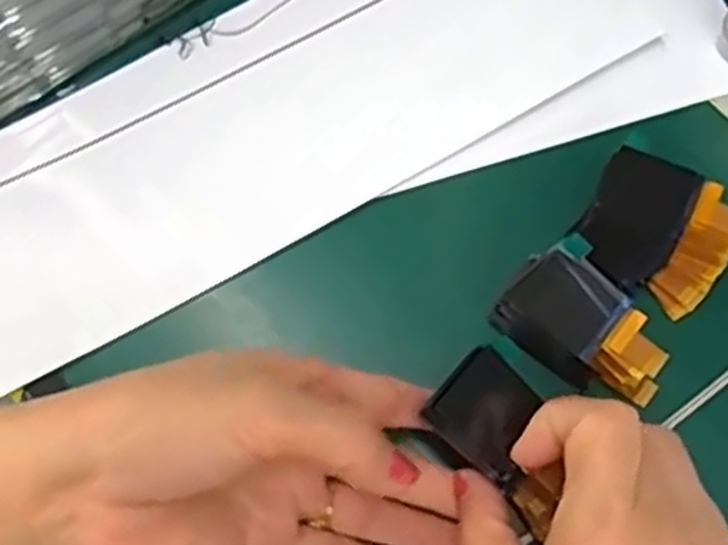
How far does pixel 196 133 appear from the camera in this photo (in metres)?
0.376

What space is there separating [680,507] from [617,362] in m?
0.058

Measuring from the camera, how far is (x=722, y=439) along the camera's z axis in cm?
32.3

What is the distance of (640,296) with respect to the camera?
34.1 cm

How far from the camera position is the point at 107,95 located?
1.259ft

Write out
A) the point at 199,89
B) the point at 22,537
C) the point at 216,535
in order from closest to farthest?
the point at 22,537 → the point at 216,535 → the point at 199,89

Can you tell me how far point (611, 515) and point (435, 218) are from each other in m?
0.153

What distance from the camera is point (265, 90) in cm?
38.2

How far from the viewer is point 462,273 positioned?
1.154ft

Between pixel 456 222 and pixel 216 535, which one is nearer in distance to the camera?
pixel 216 535

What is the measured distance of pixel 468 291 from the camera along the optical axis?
0.350 m

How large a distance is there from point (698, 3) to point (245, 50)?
203 millimetres

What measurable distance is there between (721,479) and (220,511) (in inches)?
7.19

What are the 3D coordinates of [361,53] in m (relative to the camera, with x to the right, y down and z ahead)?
(-0.001, -0.097, 0.389)

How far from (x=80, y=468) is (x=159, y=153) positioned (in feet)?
0.569

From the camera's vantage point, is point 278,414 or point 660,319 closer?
point 278,414

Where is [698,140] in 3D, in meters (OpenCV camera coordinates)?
(0.140, -0.055, 0.367)

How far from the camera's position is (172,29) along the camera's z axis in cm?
39.2

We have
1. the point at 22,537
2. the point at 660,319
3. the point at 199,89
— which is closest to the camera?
the point at 22,537

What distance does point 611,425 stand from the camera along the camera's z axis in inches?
9.78

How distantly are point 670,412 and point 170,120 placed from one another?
23.5 centimetres

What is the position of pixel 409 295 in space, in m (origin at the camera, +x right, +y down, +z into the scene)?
(0.018, 0.009, 0.352)

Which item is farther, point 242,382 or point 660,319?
point 660,319
